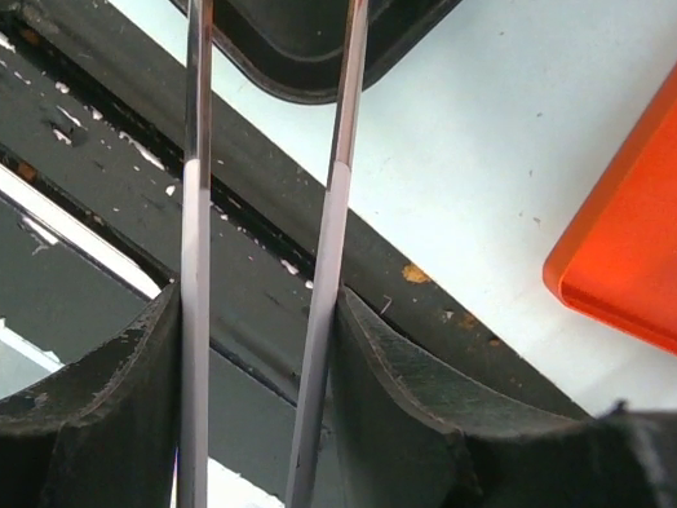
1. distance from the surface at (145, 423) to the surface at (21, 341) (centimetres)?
About 22.4 cm, straight-line.
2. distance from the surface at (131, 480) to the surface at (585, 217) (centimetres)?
About 25.6 cm, straight-line.
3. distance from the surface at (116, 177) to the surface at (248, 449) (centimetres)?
About 16.8 cm, straight-line.
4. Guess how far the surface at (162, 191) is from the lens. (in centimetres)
Looks like 25.0 cm.
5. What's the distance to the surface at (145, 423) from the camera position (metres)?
0.085 m.
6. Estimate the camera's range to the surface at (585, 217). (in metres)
Depth: 0.282 m.
